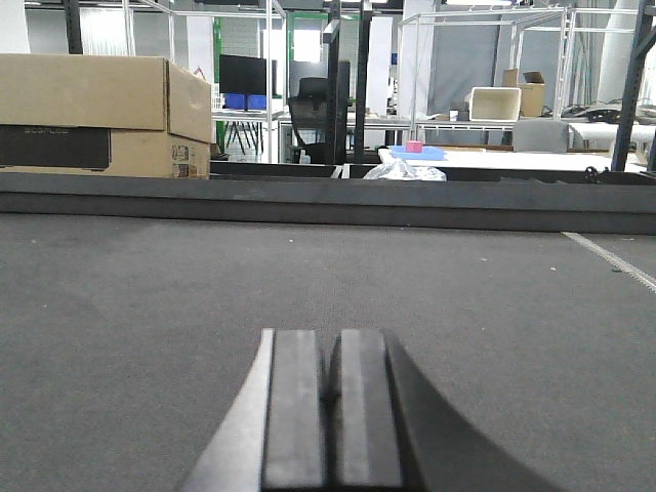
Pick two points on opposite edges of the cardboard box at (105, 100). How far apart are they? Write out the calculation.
Real size ≈ 21.0 cm
Opposite edges: (104, 173), (106, 57)
Apparent size = √((106 - 104)² + (173 - 57)²) = 116 px
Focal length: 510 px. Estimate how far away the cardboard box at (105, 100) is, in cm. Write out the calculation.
Depth = focal length · real size / apparent size = 510 · 21.0 / 116 = 92.3 cm
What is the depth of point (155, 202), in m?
0.936
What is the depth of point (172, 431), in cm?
36.4
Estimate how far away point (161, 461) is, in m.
0.335
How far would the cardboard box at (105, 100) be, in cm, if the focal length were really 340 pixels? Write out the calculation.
Depth = focal length · real size / apparent size = 340 · 21.0 / 116 = 61.6 cm
